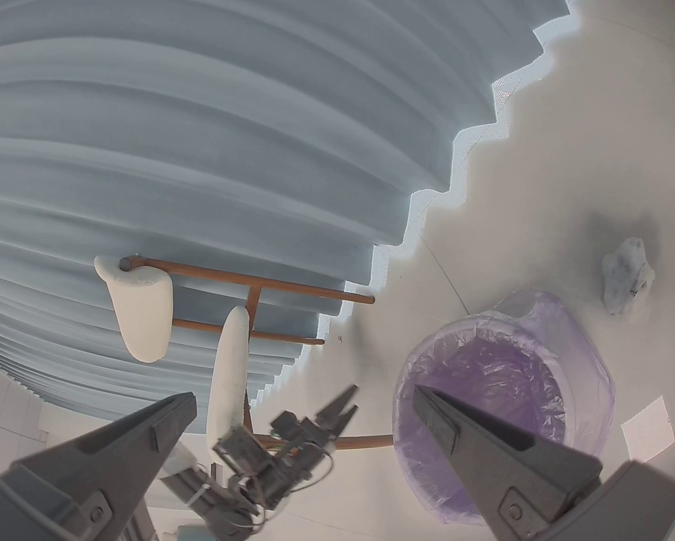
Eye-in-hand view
Which sits closer to the camera, the surface at column 279, row 348 or the surface at column 459, row 245, in this frame?

surface at column 459, row 245

Which sits closer to the camera, the surface at column 162, row 128 or the surface at column 230, row 299, in this frame?

surface at column 162, row 128

Which sits closer to the camera, the surface at column 117, row 206 or the surface at column 362, row 247, in this frame?

surface at column 117, row 206

For this image, determine the depth of the surface at column 219, row 116. Use cm. Just the number.

41.0

